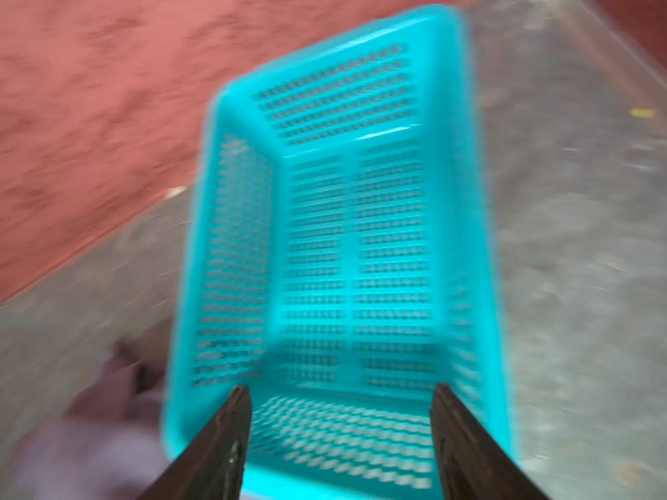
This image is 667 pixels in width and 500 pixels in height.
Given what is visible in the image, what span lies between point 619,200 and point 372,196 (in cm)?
22.5

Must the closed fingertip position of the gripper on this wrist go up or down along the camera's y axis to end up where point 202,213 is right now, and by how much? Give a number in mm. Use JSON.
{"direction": "up", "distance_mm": 84}

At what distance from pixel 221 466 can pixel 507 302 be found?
263mm

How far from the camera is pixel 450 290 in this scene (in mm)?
272

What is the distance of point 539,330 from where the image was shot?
24.2 centimetres

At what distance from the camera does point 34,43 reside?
0.281 metres

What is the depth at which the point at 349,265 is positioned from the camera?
328 millimetres

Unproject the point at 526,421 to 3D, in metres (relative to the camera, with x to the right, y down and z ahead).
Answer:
(0.161, 0.133, 0.232)

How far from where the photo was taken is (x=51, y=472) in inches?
11.51

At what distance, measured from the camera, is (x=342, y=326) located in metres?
0.314

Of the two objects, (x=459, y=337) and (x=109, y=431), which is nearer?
(x=459, y=337)

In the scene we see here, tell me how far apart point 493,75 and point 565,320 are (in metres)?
0.250

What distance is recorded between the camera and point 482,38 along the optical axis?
0.324 metres

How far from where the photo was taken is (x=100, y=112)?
0.357 m

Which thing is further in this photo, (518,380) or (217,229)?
(217,229)

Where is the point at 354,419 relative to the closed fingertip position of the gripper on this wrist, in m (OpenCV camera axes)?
(0.018, 0.094, 0.161)

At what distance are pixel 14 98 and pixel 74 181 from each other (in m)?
0.141

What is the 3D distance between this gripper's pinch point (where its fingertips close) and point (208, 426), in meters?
0.041

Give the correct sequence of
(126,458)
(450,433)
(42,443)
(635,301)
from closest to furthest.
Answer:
(450,433) < (635,301) < (126,458) < (42,443)

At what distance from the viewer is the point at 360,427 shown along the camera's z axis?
24.5 cm

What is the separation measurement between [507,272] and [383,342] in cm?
13.5

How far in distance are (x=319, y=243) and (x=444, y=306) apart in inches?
6.26

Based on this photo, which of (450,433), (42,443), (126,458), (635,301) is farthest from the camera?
(42,443)

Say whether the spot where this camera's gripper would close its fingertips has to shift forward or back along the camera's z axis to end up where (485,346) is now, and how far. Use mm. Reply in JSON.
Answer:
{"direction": "forward", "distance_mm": 76}

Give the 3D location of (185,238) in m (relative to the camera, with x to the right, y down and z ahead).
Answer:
(-0.239, -0.017, 0.456)

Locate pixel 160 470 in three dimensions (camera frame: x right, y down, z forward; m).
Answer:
(-0.164, 0.195, 0.271)

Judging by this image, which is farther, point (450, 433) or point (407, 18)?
point (407, 18)
